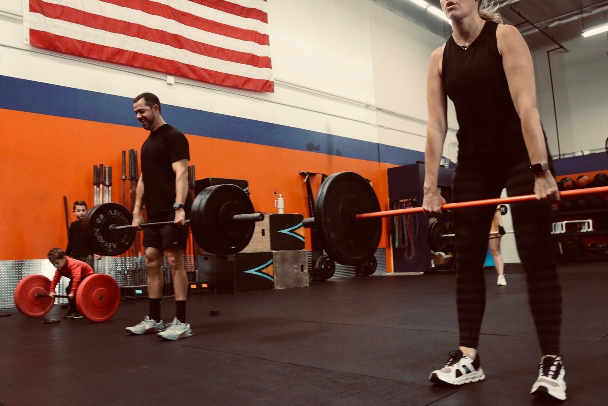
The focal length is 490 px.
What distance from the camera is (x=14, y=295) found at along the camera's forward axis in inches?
147

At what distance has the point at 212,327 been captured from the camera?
3034 mm

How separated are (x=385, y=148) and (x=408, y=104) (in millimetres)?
1302

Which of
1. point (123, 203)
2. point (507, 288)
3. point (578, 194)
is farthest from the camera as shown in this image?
point (123, 203)

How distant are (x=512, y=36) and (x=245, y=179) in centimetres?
530

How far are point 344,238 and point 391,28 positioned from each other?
8.51m

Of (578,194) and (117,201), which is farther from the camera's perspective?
(117,201)

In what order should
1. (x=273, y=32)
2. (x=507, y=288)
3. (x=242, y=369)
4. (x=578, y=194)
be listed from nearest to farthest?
1. (x=578, y=194)
2. (x=242, y=369)
3. (x=507, y=288)
4. (x=273, y=32)

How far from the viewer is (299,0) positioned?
7.71m

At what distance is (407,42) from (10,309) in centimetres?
824

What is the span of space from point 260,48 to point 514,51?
5.82m

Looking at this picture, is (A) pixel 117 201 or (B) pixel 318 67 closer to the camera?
(A) pixel 117 201

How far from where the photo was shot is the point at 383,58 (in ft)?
30.1

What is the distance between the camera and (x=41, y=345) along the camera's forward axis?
2.59 meters

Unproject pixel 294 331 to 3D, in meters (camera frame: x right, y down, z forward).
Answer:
(-0.05, 0.72, 2.74)

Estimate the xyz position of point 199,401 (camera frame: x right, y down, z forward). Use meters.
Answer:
(-0.31, 0.60, 1.47)

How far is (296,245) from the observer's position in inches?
253

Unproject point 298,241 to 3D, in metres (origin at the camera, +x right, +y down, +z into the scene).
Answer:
(-0.07, 0.50, 6.47)

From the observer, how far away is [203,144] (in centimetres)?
619

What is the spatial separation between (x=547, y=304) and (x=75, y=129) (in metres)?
4.98

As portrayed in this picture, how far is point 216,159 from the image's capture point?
6304mm

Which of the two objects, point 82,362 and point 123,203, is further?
point 123,203

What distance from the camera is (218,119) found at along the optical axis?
251 inches
